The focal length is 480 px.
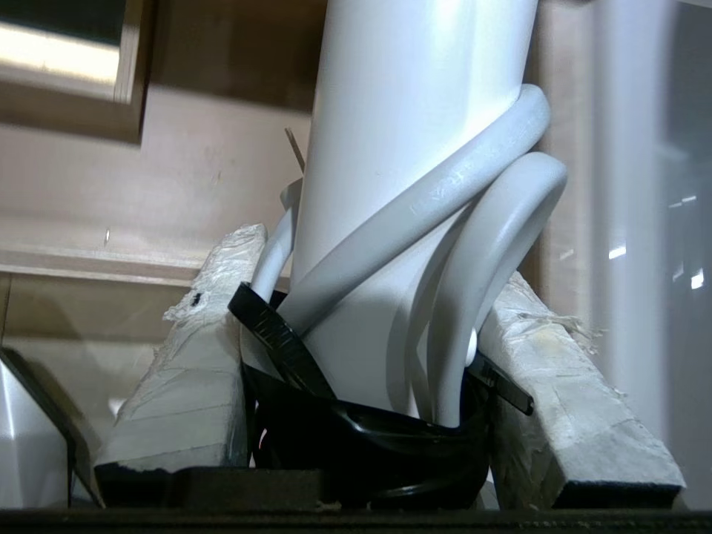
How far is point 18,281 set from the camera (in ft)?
2.366

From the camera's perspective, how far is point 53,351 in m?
0.730

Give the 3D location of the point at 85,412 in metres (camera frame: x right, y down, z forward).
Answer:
(-0.441, 0.238, 0.736)

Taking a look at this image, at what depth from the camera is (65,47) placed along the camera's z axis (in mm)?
587

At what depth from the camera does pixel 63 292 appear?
74.5 centimetres

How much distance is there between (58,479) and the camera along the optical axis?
573 mm

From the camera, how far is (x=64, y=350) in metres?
0.736

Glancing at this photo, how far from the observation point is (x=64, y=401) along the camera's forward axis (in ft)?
2.384

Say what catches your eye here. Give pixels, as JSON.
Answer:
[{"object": "hair dryer", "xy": [408, 149]}]

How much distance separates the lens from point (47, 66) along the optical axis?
0.581 meters
